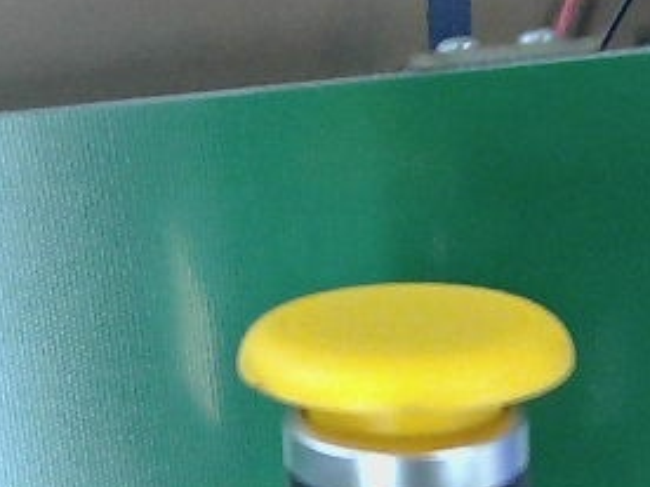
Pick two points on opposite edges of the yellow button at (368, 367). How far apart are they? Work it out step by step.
Actual size ≈ 4.5 cm
Endpoints: (239, 367), (573, 367)
Size in pixels = 573 − 239 = 334 px
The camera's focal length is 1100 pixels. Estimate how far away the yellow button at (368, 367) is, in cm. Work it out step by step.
Depth = focal length × actual size / size in pixels = 1100 × 4.5 / 334 = 14.8 cm
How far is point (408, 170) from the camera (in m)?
0.196
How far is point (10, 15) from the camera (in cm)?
26.4
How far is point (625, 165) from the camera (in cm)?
19.5
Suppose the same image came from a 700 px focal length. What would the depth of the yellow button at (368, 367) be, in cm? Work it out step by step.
Depth = focal length × actual size / size in pixels = 700 × 4.5 / 334 = 9.4 cm
